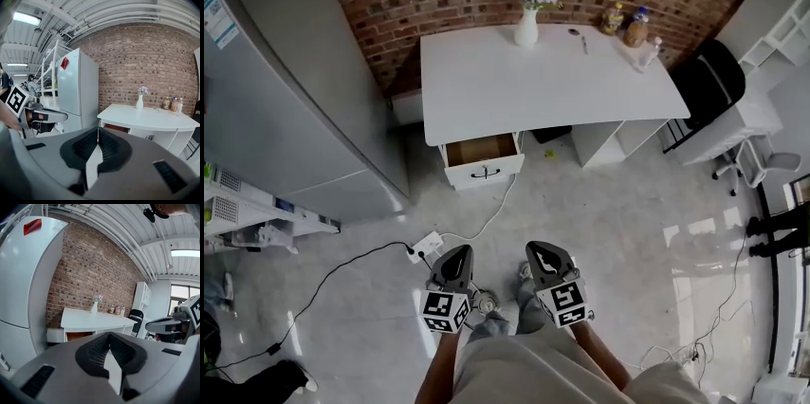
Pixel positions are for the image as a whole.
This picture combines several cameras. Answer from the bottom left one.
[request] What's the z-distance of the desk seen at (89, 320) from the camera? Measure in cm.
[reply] ~64.2 cm
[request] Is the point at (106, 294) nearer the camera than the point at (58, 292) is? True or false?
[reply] false
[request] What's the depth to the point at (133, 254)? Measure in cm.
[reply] ~124.5 cm
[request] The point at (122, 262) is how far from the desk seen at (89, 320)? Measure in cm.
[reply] ~159.0 cm
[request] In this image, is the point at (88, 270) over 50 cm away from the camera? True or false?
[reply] true
